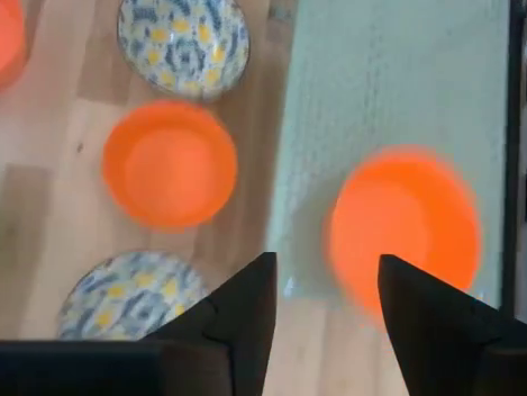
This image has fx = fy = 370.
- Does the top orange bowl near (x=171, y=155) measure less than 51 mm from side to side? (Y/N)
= N
